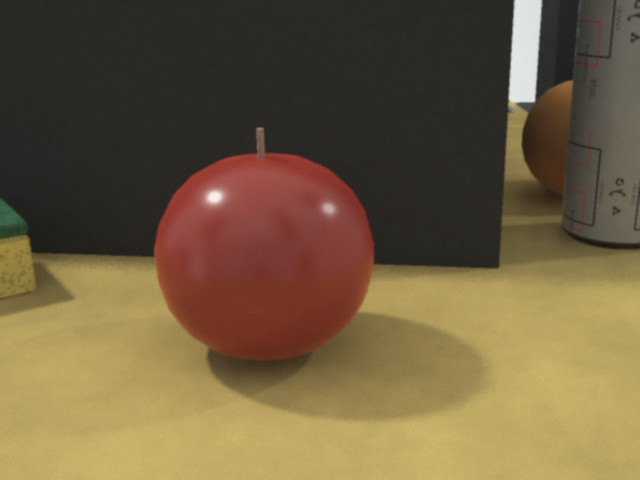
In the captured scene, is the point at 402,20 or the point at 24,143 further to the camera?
the point at 24,143

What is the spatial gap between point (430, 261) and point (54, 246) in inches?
7.46

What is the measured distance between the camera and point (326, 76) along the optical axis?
35.4 centimetres

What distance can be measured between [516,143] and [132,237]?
1.174ft

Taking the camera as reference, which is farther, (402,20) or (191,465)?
(402,20)

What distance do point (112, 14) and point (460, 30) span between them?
157 mm

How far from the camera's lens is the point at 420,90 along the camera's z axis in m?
0.35

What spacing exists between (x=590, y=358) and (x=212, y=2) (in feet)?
0.71

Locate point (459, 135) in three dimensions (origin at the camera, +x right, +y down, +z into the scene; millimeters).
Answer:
(63, -47, 354)

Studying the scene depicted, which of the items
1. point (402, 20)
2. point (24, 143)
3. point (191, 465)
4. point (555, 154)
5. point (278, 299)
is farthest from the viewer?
point (555, 154)

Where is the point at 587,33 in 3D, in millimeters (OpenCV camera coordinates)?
(127, -98, 373)

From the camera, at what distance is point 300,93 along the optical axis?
14.09 inches

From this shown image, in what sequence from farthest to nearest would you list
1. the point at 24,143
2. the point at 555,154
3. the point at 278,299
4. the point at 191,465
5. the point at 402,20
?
the point at 555,154, the point at 24,143, the point at 402,20, the point at 278,299, the point at 191,465

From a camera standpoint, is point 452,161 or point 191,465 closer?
point 191,465

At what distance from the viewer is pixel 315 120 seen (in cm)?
36.1

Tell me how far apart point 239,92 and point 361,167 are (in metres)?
0.07

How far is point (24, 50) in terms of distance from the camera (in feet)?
1.21

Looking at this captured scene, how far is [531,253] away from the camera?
0.39m

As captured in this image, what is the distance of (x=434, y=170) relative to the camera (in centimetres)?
36.0

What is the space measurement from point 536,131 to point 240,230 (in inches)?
10.51

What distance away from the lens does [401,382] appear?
0.27 metres

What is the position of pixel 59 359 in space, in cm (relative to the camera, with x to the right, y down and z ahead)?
(-9.6, 4.4, 29.1)

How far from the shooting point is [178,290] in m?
0.26
